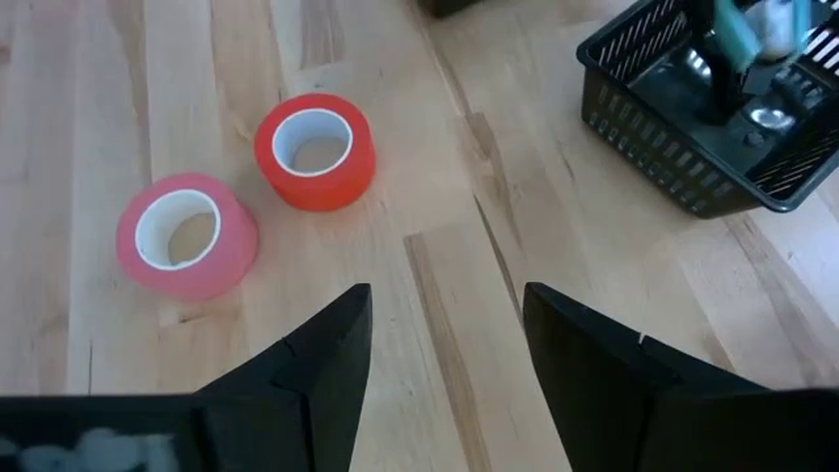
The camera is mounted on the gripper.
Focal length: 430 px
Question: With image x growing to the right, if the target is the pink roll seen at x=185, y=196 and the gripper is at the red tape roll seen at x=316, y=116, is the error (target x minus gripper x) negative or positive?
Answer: Negative

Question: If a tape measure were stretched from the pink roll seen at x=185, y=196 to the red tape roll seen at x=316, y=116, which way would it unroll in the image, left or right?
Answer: Right

